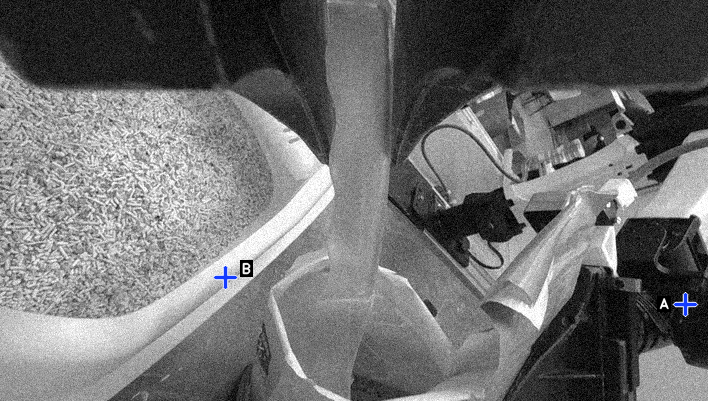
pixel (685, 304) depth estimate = 284 mm.
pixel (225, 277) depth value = 201 mm.
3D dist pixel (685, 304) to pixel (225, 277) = 348 mm.
